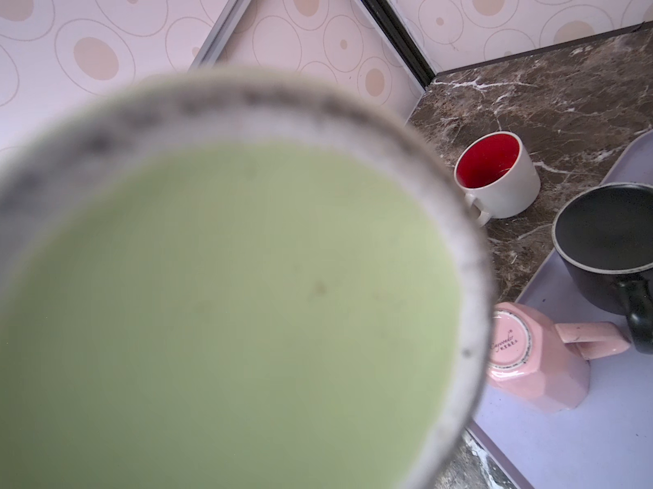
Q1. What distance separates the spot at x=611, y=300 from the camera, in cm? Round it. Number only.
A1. 24

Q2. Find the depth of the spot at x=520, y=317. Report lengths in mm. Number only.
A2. 224

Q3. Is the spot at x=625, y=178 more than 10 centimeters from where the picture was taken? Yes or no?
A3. yes

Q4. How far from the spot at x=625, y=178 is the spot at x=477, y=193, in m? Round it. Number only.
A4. 0.15

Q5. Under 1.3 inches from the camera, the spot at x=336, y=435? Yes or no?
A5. no

